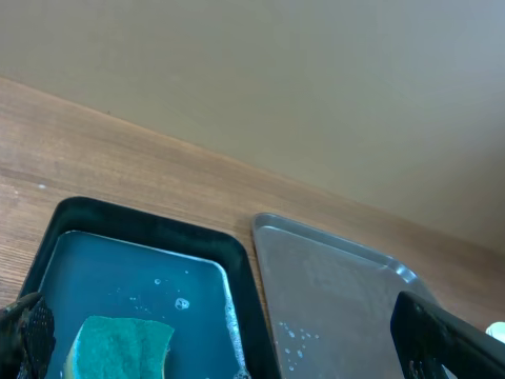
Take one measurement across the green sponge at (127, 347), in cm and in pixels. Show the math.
True size ≈ 6.4 cm
Edge pixels: (72, 347), (167, 347)
Apparent size = 167 − 72 = 95 px
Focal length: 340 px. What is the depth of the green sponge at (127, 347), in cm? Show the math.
Depth = focal length × true size ÷ apparent size = 340 × 6.4 ÷ 95 = 22.9 cm
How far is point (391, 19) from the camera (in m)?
0.55
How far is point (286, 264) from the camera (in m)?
0.44
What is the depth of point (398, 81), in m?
0.61
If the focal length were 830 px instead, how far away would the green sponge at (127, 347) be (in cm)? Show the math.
Depth = focal length × true size ÷ apparent size = 830 × 6.4 ÷ 95 = 55.9 cm
